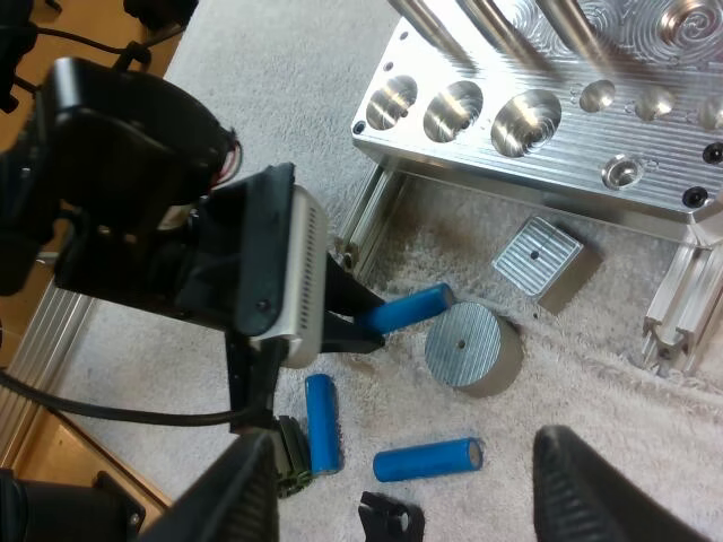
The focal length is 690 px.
What vertical direction in the picture is the grey ribbed disc from the blue cylinder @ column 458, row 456, up or down? up
In this gripper camera view, is the blue cylinder narrow enough to fit between fingers that open to 4 cm? yes
